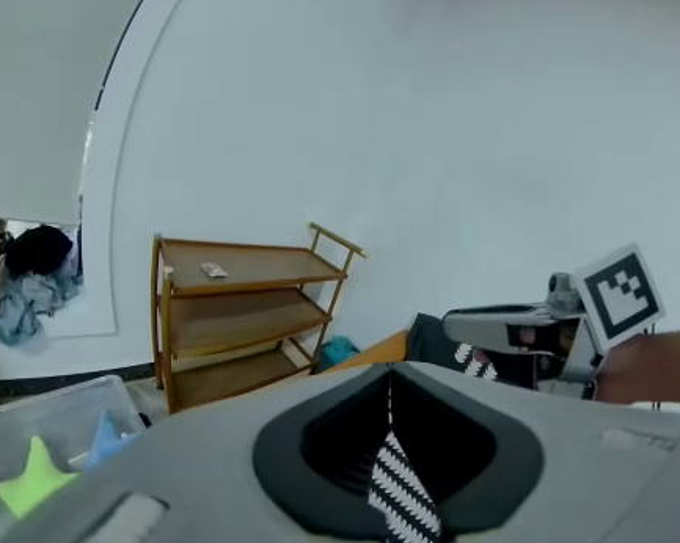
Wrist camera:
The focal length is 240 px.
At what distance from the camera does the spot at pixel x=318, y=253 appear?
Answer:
approx. 123.2 centimetres
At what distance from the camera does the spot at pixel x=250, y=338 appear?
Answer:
approx. 86.2 centimetres
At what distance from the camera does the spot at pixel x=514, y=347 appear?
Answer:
approx. 16.4 centimetres
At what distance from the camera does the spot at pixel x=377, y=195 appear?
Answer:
approx. 112.4 centimetres
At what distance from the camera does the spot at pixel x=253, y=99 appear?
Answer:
approx. 72.3 centimetres
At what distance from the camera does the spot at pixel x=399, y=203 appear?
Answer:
approx. 104.7 centimetres
